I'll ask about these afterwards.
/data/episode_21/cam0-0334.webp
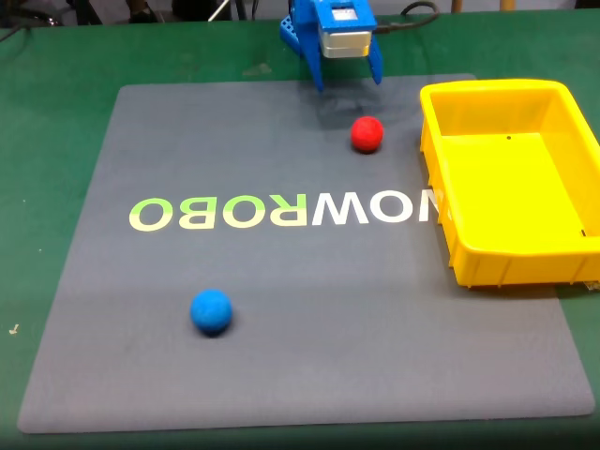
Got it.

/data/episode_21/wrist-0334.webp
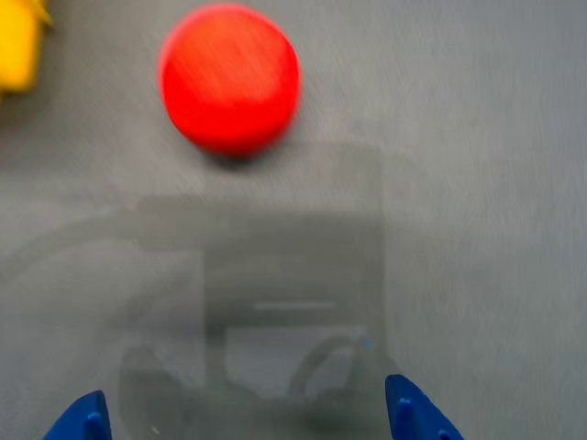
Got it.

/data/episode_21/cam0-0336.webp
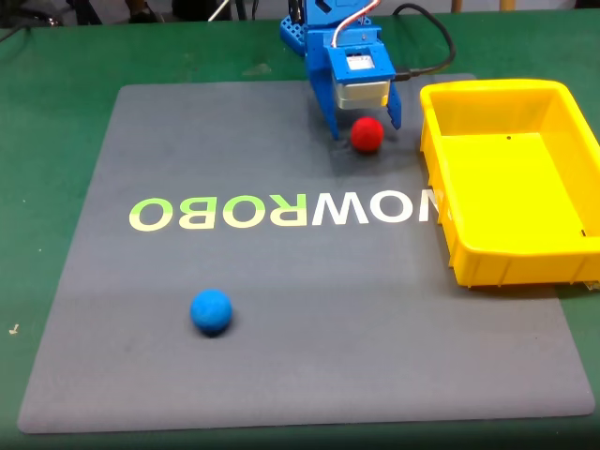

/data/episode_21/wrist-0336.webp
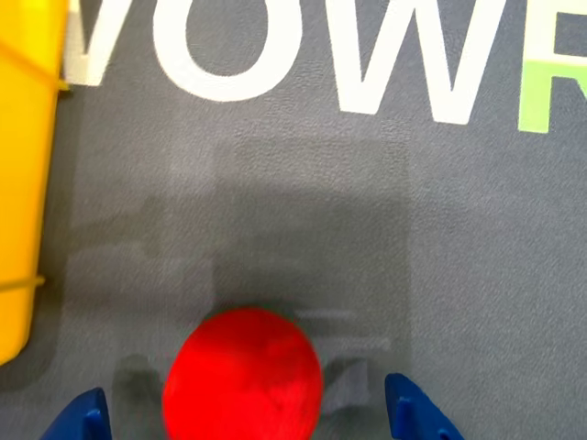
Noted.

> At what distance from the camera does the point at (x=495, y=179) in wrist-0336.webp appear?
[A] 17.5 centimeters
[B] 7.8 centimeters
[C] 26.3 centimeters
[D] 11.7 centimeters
[D] 11.7 centimeters
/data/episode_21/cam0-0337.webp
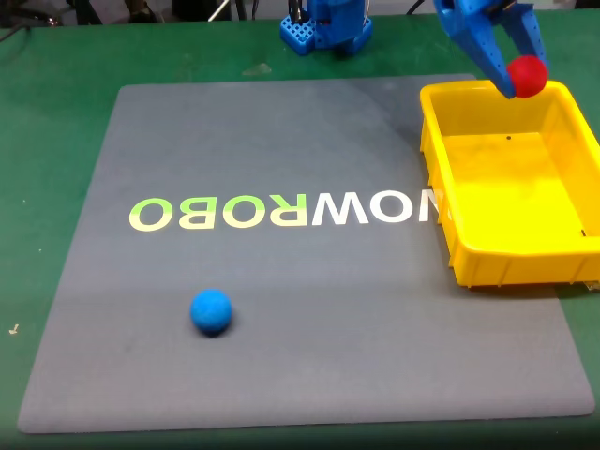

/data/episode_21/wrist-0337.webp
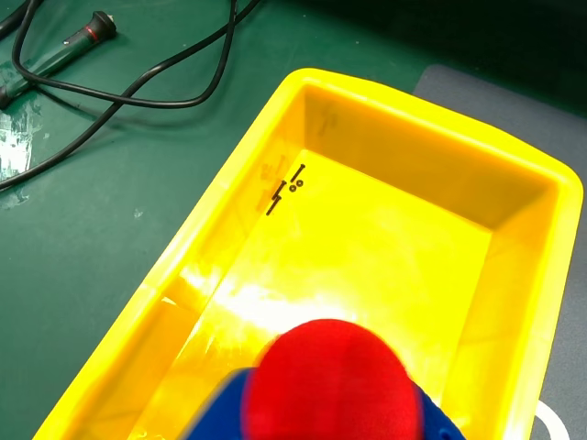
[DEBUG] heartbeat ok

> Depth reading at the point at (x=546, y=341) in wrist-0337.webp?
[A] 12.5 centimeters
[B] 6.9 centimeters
[A] 12.5 centimeters
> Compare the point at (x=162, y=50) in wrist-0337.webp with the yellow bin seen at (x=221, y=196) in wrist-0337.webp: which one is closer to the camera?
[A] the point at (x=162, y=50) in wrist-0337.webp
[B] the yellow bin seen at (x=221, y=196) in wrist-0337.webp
[B] the yellow bin seen at (x=221, y=196) in wrist-0337.webp
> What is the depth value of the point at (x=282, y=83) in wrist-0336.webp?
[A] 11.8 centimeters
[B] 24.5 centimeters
[A] 11.8 centimeters
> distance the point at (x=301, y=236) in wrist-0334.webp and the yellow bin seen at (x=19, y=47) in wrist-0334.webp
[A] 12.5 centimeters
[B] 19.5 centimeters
[A] 12.5 centimeters
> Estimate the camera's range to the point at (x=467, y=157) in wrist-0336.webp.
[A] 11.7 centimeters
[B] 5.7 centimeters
[A] 11.7 centimeters
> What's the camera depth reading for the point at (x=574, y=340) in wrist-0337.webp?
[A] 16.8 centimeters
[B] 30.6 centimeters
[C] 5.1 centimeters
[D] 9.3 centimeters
[A] 16.8 centimeters
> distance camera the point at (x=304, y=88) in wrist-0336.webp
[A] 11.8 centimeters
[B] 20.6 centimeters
[A] 11.8 centimeters
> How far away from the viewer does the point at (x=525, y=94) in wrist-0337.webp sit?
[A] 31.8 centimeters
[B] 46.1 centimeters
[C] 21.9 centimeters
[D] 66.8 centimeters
[C] 21.9 centimeters
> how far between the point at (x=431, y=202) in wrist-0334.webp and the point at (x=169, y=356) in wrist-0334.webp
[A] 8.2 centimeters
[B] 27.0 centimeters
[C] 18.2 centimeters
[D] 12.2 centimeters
[D] 12.2 centimeters
